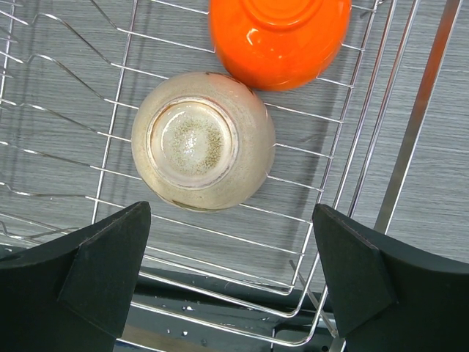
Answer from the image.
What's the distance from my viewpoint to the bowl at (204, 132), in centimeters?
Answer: The bowl at (204, 132) sits about 18.5 cm away.
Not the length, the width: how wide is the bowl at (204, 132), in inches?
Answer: 4.0 in or so.
